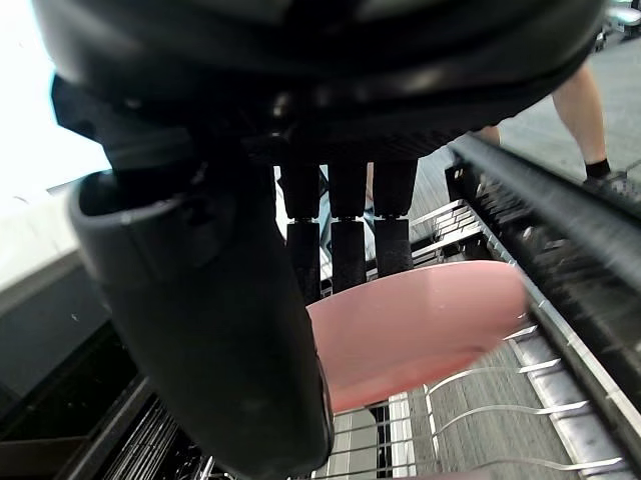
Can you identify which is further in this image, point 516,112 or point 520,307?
point 520,307

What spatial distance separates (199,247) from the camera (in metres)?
0.054

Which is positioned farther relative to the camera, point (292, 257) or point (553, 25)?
point (292, 257)

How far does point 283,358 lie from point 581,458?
29.2 centimetres

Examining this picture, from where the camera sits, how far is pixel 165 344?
57mm

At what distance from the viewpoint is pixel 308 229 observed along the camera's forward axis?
12.9 cm

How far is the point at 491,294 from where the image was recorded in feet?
0.364

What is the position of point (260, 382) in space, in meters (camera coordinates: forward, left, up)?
(0.065, 0.014, -0.030)

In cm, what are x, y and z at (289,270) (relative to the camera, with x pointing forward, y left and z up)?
(6.9, 0.8, -0.6)

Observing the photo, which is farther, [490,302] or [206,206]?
[490,302]

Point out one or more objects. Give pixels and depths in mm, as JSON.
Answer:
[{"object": "cup", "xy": [421, 324], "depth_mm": 111}]

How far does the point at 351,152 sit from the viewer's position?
0.256 feet

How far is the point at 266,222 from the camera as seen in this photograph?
6.2cm

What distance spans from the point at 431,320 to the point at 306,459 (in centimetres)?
6.2

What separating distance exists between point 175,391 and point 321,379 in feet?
0.117

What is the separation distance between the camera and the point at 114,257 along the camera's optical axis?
0.163 ft

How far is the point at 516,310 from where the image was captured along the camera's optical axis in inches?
4.21

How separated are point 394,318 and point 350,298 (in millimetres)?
18
